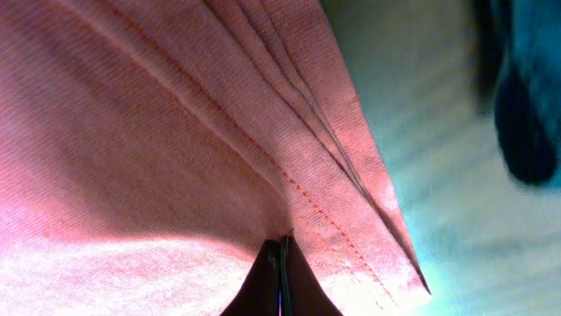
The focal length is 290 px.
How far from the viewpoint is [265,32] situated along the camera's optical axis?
0.214 feet

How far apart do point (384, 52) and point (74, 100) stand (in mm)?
76

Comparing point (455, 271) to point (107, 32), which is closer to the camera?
point (107, 32)

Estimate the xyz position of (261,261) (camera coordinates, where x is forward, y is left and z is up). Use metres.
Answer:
(0.075, 0.004, -0.028)

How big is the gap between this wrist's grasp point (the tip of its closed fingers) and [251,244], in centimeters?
1.0

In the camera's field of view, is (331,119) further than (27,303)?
No

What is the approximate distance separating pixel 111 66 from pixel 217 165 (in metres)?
0.04

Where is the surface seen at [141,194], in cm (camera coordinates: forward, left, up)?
(8.3, 4.0, -1.1)

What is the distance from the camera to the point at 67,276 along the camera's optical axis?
0.313ft

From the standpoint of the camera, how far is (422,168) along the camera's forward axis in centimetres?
8.7

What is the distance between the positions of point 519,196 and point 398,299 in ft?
0.20

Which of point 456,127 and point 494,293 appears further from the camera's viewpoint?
point 494,293

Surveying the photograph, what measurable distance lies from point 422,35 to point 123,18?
0.07 m

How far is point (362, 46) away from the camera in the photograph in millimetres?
68

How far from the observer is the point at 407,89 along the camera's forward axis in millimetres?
74

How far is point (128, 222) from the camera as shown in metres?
0.09

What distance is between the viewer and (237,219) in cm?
9.0

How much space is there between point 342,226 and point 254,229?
29 millimetres

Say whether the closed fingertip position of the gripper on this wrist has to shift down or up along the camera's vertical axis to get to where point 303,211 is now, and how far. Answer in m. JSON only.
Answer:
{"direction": "up", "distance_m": 0.018}

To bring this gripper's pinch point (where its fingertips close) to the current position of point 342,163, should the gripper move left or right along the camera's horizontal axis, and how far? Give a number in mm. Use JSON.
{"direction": "right", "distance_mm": 19}

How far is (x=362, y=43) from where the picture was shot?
6.7 cm

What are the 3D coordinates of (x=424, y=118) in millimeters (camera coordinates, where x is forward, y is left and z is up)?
(79, -41, 11)

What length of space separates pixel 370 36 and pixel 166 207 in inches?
2.87

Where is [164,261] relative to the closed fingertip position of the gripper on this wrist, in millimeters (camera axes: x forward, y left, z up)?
(2, 39, -1)

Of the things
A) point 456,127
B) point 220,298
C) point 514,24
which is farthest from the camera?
point 220,298

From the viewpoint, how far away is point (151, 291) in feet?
0.34

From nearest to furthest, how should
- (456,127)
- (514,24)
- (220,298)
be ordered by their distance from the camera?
1. (514,24)
2. (456,127)
3. (220,298)
